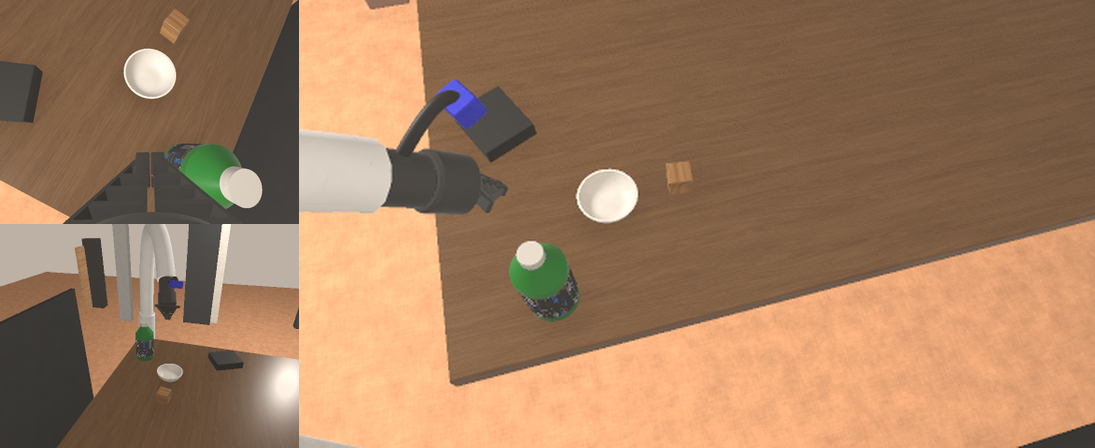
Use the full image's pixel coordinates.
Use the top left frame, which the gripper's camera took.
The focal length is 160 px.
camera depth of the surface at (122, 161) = 0.26 metres
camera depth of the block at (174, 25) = 0.28 metres
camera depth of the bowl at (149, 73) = 0.29 metres
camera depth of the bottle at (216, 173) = 0.15 metres
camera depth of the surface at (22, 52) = 0.26 metres
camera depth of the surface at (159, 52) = 0.27 metres
